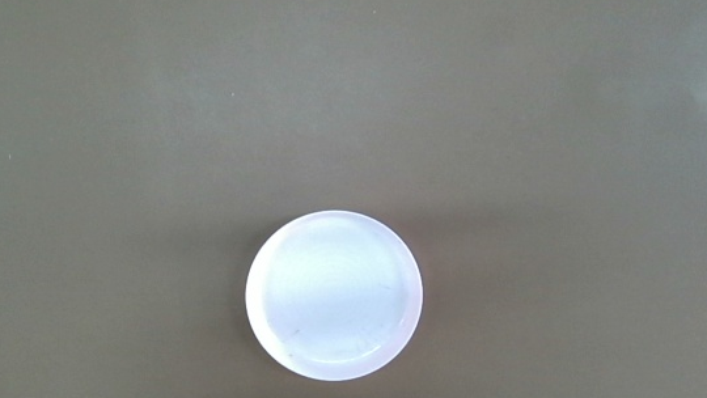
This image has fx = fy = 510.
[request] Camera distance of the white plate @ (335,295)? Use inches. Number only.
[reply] 21.5
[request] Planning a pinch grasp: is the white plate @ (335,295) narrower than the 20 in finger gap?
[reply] Yes.
